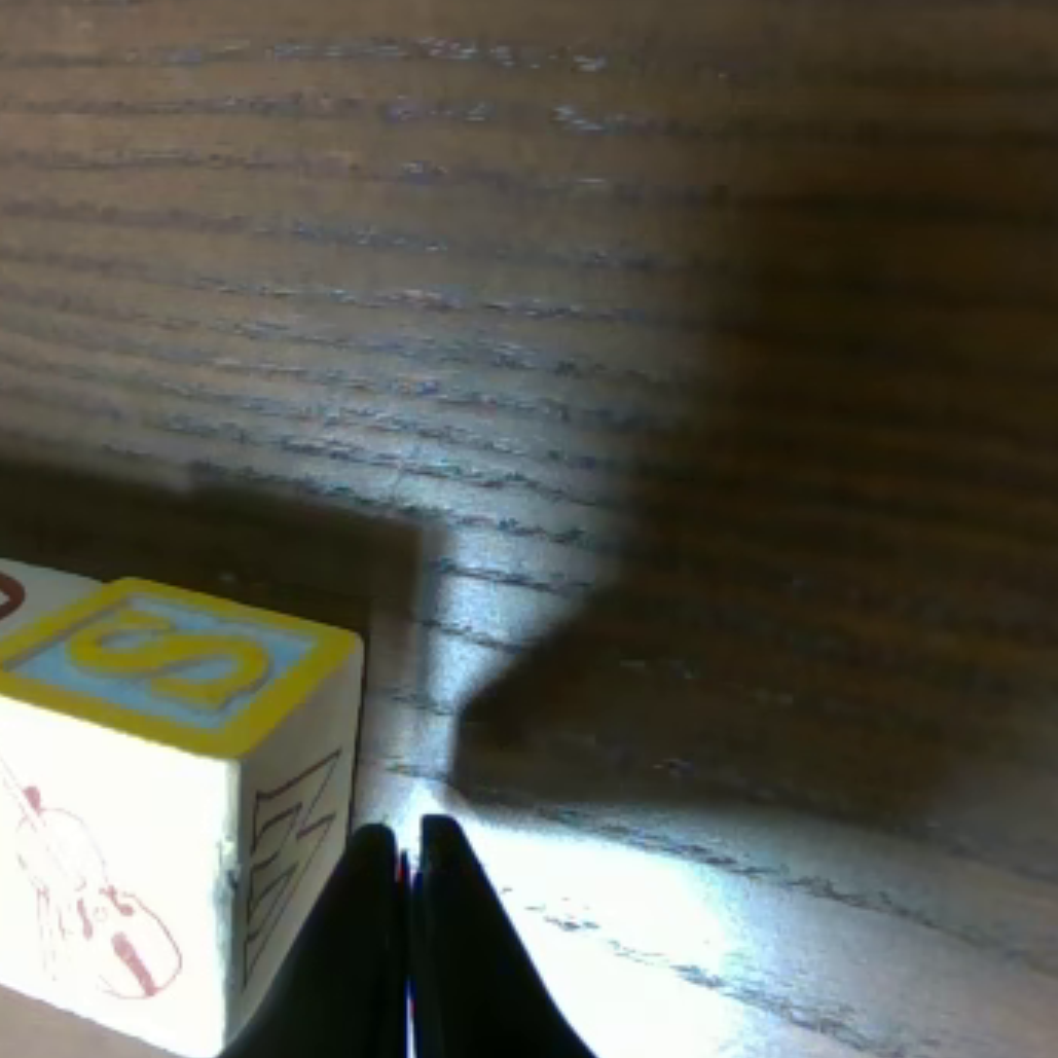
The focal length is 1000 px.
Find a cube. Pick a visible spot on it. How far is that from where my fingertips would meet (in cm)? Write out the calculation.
Where the fingertips would meet: at (386, 906), depth ≈ 9.5 cm
Cube: at (155, 714), depth ≈ 8.3 cm
Ahead = object depth - fingertip depth = 8.3 - 9.5 = -1.2 cm
Right of the fingertips ≈ -1.9 cm
Down from the fingertips ≈ -2.0 cm
Straight-line distance = sqrt(ahead^2 + right^2 + down^2) = sqrt((-1.2)^2 + (-1.9)^2 + (-2.0)^2) = 3.0 cm
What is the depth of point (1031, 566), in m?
0.081
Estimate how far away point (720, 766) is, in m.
0.095
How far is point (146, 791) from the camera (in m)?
0.080
